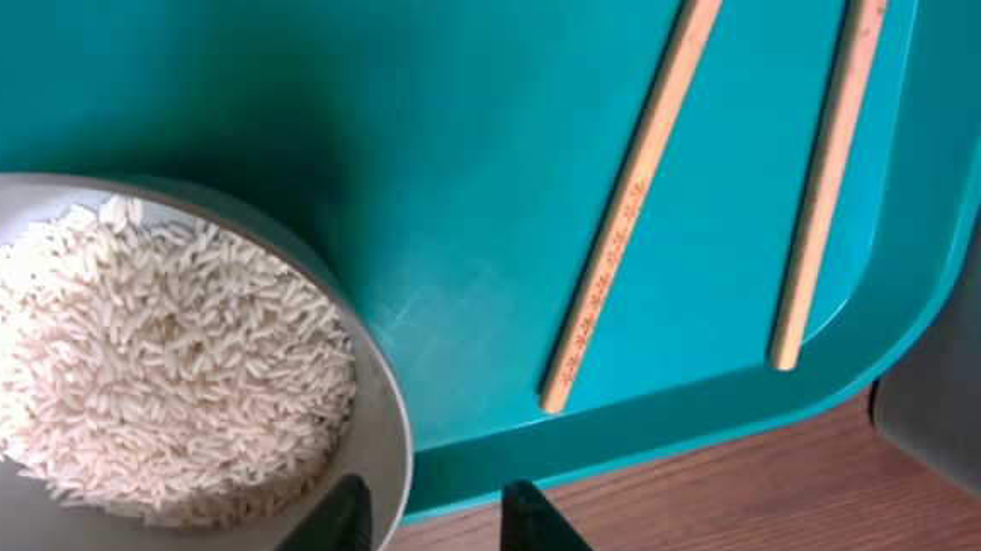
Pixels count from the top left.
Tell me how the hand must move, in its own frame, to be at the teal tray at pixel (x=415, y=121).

0.5 cm to the left, 5.4 cm up, 6.8 cm forward

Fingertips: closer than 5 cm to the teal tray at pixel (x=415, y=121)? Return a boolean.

false

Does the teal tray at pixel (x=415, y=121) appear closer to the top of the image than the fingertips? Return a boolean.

true

